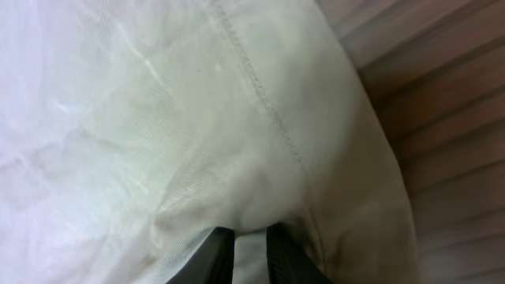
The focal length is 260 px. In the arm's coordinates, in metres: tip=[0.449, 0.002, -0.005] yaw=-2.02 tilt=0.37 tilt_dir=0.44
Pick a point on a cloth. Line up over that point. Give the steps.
Cloth: pixel (190, 125)
Spot straight below the gripper: (249, 234)
Gap right in the image ≈ -0.024 m
Gap up in the image ≈ 0.039 m
Image right, in the arm's axes = (cos(yaw), sin(yaw)) = (cos(-2.02), sin(-2.02)) = (-0.434, -0.901)
Image up, in the arm's axes = (-sin(yaw), cos(yaw)) = (0.901, -0.434)
Move = gap right · image right + gap up · image up = -0.024 · (-0.434, -0.901) + 0.039 · (0.901, -0.434) = (0.046, 0.005) m
Target = tip + move = (0.449, 0.002) + (0.046, 0.005) = (0.495, 0.007) m
Distance to move = √(0.046² + 0.005²) = 0.046 m
Already lined up (within 0.02 m)? 0.046 ≥ 0.02, so no
